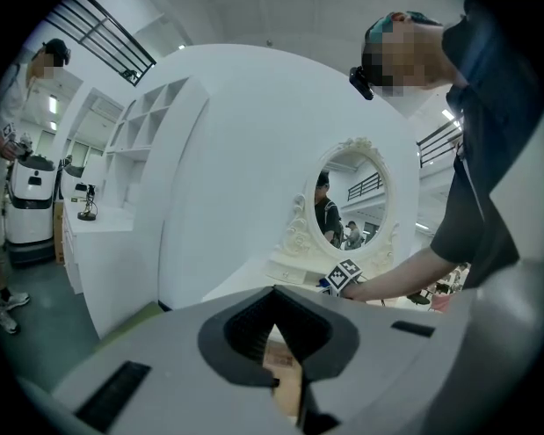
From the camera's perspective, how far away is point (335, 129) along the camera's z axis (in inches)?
27.01

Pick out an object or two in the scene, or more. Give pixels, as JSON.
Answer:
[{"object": "mirror", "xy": [350, 201]}]

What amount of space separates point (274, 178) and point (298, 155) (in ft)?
0.630

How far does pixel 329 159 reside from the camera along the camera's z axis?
669 millimetres

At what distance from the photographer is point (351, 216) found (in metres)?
0.688

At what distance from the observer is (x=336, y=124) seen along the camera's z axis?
27.01 inches

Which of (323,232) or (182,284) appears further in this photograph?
(182,284)

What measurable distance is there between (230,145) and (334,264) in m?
0.942

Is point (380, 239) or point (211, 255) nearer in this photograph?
point (380, 239)

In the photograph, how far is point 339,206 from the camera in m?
0.696

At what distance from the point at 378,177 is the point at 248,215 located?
81.3 centimetres

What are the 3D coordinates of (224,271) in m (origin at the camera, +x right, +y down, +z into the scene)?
(-0.290, 0.333, 0.747)

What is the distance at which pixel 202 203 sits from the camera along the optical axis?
78.6cm

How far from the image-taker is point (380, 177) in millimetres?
653

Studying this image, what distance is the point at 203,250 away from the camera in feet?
2.536

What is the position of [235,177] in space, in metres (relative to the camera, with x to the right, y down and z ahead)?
(-0.221, -0.244, 0.763)

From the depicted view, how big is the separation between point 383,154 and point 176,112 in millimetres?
1361
